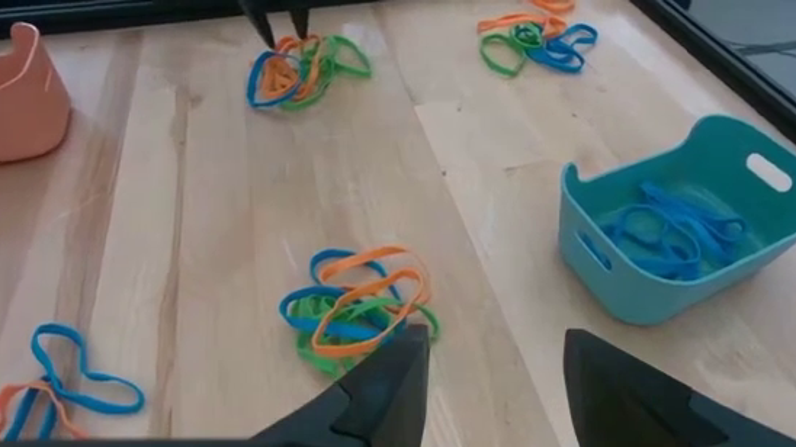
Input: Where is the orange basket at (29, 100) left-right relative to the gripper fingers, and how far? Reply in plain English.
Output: The left/right displacement of the orange basket at (29, 100) relative to the tool tip is 31.3 centimeters left.
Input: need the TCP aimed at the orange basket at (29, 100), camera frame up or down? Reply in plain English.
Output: In the camera picture, the vertical way to aim at the orange basket at (29, 100) is up.
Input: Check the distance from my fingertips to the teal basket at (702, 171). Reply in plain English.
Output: The gap from the gripper tips to the teal basket at (702, 171) is around 29.8 centimeters.
